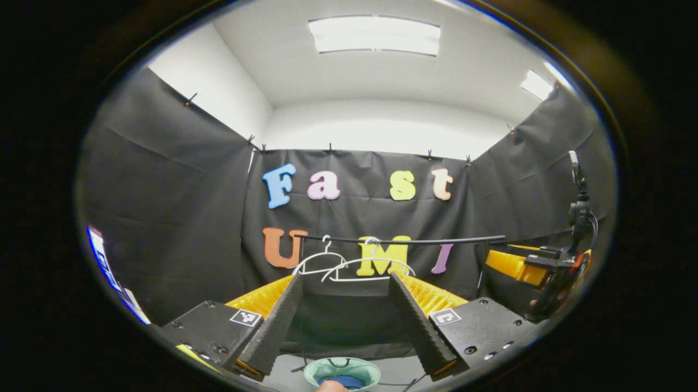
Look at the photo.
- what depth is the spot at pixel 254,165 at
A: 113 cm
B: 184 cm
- A
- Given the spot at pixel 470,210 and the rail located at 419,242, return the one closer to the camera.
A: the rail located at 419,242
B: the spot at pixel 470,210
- A
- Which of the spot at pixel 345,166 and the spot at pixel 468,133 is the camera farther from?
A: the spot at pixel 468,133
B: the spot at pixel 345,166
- A
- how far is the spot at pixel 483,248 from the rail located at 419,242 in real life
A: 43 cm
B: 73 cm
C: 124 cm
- B
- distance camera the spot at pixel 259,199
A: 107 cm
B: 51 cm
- A
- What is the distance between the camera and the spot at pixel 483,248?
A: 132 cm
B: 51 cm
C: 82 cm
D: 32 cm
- C
